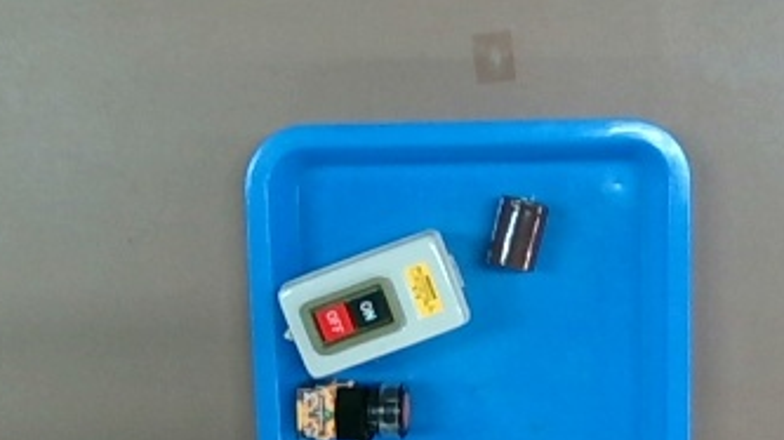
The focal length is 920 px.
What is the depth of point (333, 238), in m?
0.567
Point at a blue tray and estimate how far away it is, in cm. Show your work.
Position in the image: (552, 408)
Edge pixels: (257, 393), (688, 384)
Size in pixels = √((688 - 257)² + (393 - 384)²) = 431 px
True size ≈ 26.0 cm
Distance from the camera = focal length × true size / size in pixels = 920 × 26.0 / 431 = 55.5 cm
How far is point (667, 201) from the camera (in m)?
0.541
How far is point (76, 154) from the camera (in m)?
0.560
